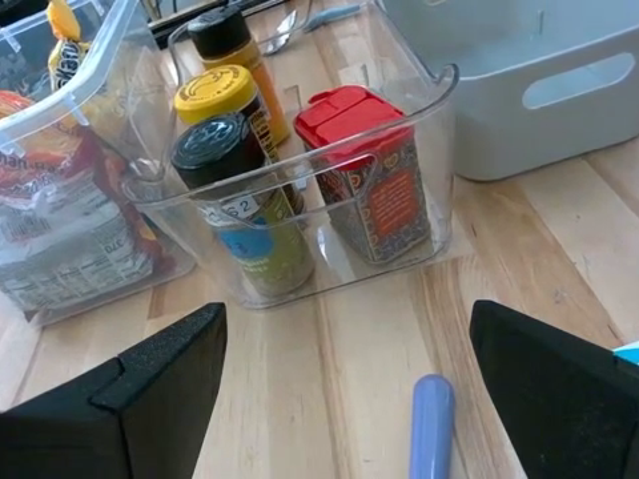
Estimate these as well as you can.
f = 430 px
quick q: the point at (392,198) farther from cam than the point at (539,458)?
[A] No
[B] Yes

B

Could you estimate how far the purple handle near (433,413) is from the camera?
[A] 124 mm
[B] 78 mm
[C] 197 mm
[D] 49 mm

C

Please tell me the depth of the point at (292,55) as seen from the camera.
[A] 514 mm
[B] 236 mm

A

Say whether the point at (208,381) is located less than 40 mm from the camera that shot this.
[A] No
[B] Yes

A

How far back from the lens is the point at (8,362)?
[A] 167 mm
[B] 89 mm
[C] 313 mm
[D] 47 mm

C

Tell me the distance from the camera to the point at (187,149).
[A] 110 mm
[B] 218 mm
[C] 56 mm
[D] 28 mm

B

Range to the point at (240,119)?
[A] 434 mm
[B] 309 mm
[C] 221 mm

C

